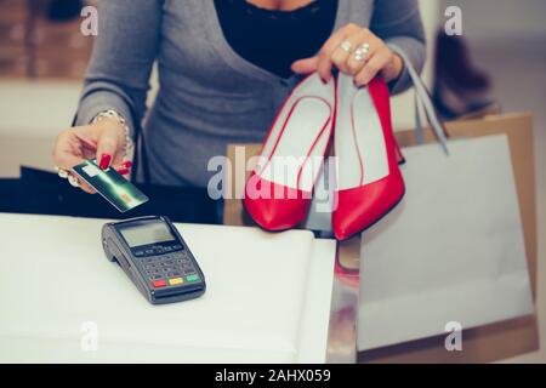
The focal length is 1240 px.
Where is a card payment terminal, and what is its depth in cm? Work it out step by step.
Position in the image: (154, 258)
Edge pixels: (107, 223), (200, 295)
Size in pixels = sqrt((200 - 107)**2 + (295 - 223)**2) = 118 px
Real size ~ 13.5 cm
Depth = focal length * real size / size in pixels = 1240 * 13.5 / 118 = 141.9 cm
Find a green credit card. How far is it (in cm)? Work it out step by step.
Position in the image: (111, 186)
Edge pixels: (78, 165), (141, 204)
Size in pixels = sqrt((141 - 78)**2 + (204 - 165)**2) = 74 px
Real size ~ 8.8 cm
Depth = focal length * real size / size in pixels = 1240 * 8.8 / 74 = 147.5 cm
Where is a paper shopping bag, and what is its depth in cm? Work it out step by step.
Position in the image: (448, 257)
Edge pixels: (419, 359), (482, 138)
Size in pixels = sqrt((482 - 419)**2 + (359 - 138)**2) = 230 px
Real size ~ 32.2 cm
Depth = focal length * real size / size in pixels = 1240 * 32.2 / 230 = 173.6 cm
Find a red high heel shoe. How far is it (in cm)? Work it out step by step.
Position in the image: (364, 158)
Edge pixels: (362, 230), (375, 78)
Size in pixels = sqrt((375 - 362)**2 + (230 - 78)**2) = 153 px
Real size ~ 19.7 cm
Depth = focal length * real size / size in pixels = 1240 * 19.7 / 153 = 159.7 cm
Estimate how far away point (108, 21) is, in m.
1.741
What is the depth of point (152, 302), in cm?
138.0
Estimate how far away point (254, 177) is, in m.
1.596
